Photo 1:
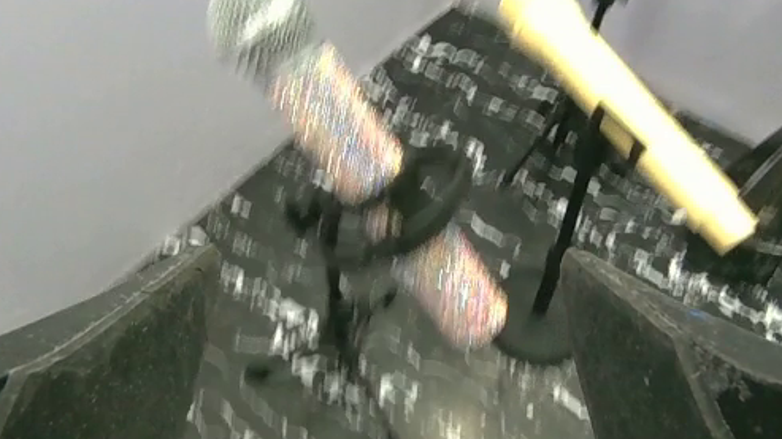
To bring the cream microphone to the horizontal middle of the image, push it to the left.
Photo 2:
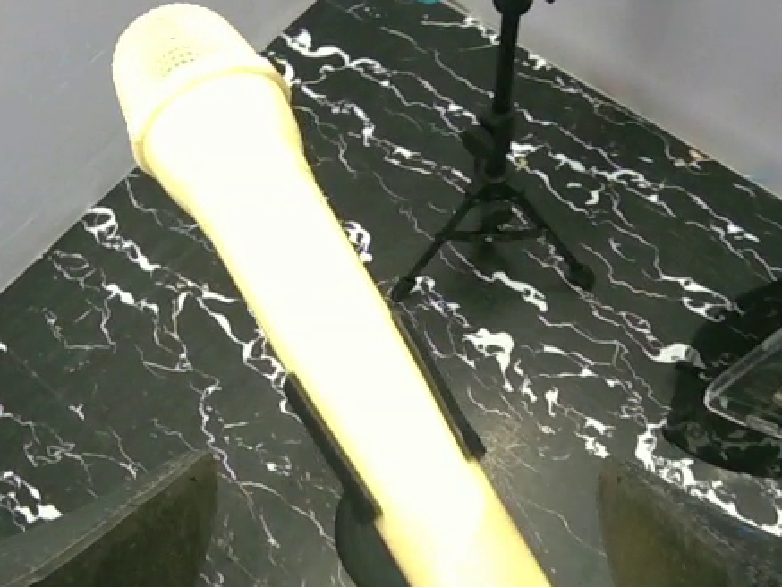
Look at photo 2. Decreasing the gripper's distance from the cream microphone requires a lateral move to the left.
